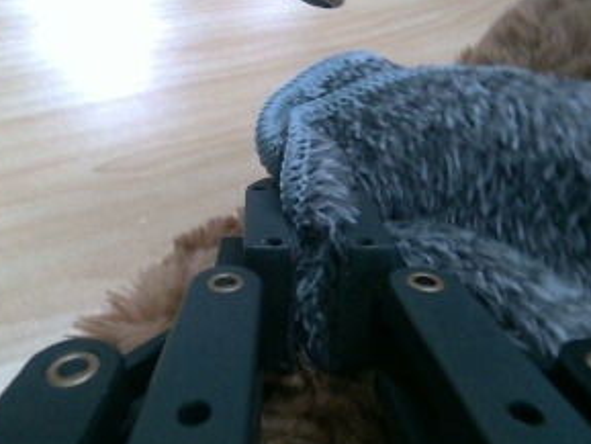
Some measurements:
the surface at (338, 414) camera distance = 8.8cm
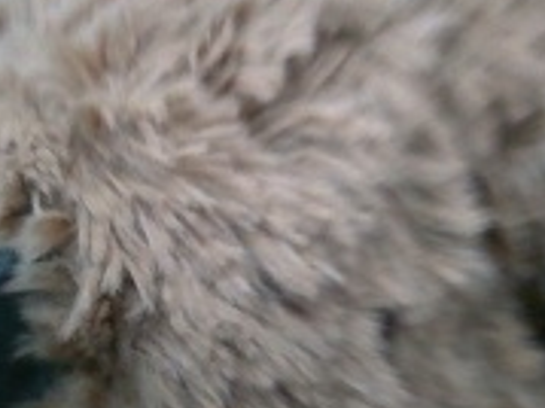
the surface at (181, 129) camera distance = 7.7cm
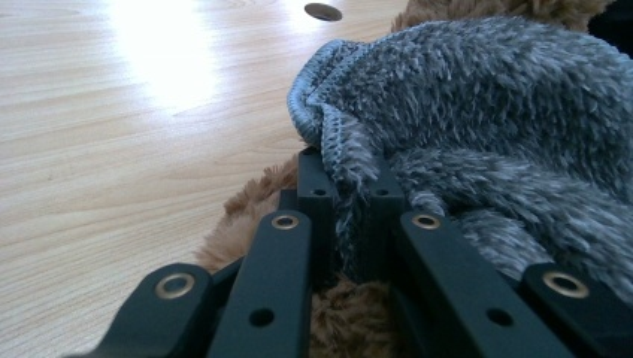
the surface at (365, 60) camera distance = 12.5cm
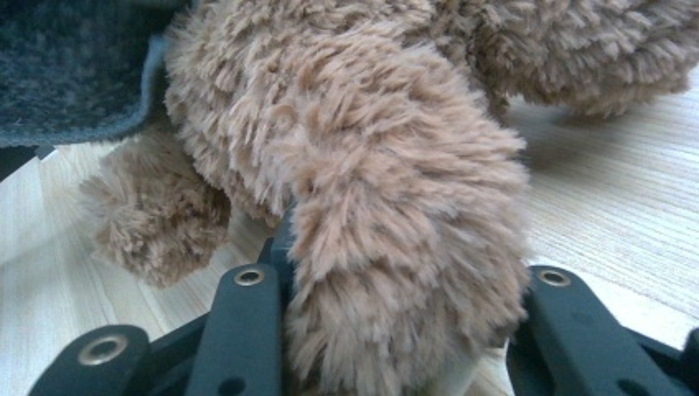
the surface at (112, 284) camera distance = 21.4cm
